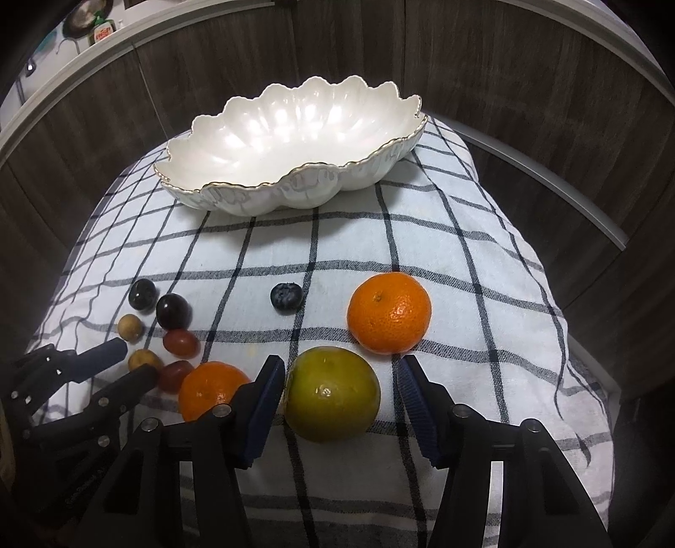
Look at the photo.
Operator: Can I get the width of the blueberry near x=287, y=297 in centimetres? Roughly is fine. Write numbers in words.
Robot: Two centimetres.
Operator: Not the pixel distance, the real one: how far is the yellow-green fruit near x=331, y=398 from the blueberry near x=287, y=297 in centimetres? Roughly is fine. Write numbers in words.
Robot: Eight centimetres.
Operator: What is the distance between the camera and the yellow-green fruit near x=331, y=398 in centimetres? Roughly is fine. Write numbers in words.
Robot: Ten centimetres.
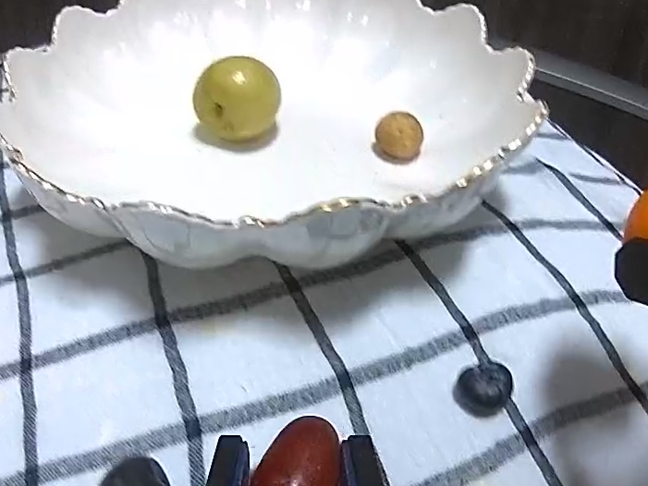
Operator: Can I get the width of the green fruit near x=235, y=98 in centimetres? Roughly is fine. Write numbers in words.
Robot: Five centimetres.
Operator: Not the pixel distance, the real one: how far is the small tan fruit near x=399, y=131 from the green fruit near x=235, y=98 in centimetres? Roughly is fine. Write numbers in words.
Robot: Nine centimetres.
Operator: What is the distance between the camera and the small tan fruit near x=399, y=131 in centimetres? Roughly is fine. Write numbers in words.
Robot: Twenty-eight centimetres.
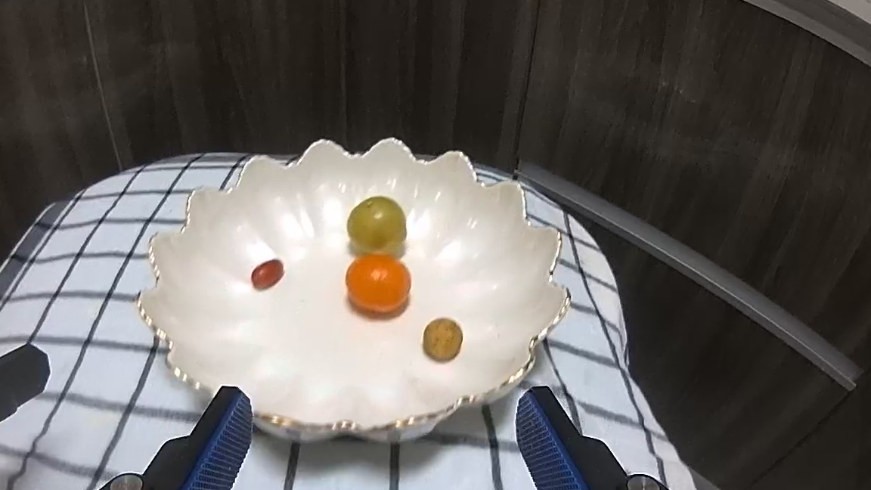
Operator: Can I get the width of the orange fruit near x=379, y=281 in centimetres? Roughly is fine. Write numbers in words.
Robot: Four centimetres.
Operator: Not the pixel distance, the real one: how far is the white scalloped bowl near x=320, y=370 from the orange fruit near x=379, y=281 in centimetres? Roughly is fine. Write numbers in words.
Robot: Seven centimetres.
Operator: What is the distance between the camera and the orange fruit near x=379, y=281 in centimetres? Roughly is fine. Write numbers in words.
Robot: Thirty-two centimetres.
